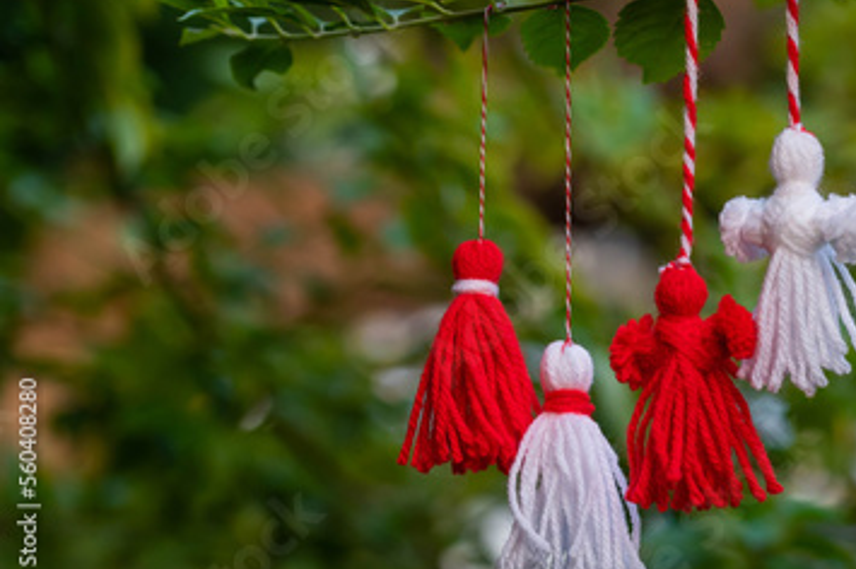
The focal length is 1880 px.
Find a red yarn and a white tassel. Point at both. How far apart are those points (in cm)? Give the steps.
Red yarn: at (690, 401), depth ≈ 58.5 cm
White tassel: at (804, 268), depth ≈ 58.2 cm
Gap across the image ≈ 5.4 cm
Depth gap = 58.5 − 58.2 = 0.3 cm
Total distance = √(gap across the image² + depth gap²) = √(5.4² + 0.3²) = 5.4 cm
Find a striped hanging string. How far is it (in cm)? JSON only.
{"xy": [567, 179], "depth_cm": 60.1}
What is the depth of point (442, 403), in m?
0.607
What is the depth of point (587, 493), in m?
0.593
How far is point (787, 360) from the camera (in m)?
0.574
